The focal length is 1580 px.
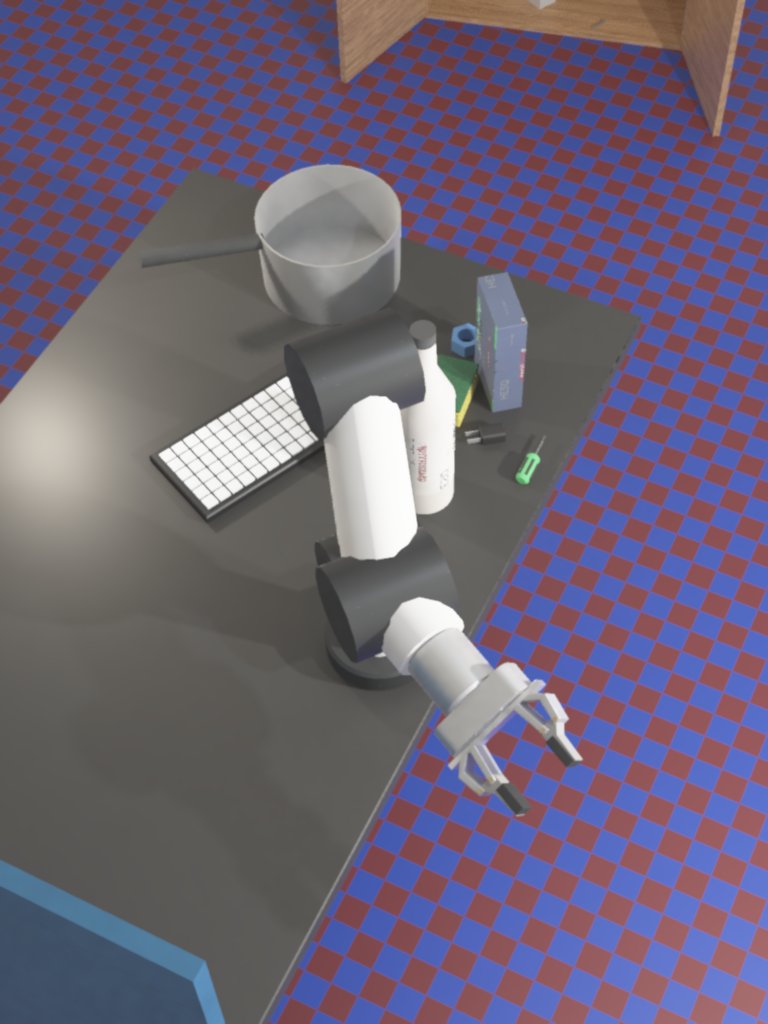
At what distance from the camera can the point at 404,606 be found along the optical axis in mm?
1468

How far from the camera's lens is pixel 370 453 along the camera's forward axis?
4.896ft

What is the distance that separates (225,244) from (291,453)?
30.7 cm

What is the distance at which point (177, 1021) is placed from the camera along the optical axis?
4.757 ft

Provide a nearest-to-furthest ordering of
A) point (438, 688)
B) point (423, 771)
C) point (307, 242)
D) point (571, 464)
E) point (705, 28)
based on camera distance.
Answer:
point (438, 688)
point (307, 242)
point (423, 771)
point (571, 464)
point (705, 28)

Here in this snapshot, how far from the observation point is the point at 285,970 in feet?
5.443

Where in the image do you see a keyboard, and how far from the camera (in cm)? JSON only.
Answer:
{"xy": [239, 450], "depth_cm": 204.6}

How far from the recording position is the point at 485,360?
6.801ft

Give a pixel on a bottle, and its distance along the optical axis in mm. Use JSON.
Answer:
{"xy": [430, 429], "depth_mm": 1865}

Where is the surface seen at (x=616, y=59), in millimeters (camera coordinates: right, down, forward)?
(506, -984, 3446)

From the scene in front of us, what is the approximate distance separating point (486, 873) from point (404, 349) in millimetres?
1105

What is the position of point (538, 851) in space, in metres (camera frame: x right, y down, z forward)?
(0.231, 0.508, 2.371)

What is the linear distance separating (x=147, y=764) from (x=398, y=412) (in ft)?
1.810

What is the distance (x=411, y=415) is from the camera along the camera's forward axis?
6.069 ft

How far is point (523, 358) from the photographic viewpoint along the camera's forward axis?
2.021 meters

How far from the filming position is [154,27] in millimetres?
3548

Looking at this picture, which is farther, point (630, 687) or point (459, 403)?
point (630, 687)

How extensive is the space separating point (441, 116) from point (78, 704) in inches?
74.69

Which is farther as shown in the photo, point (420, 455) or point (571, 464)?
point (571, 464)
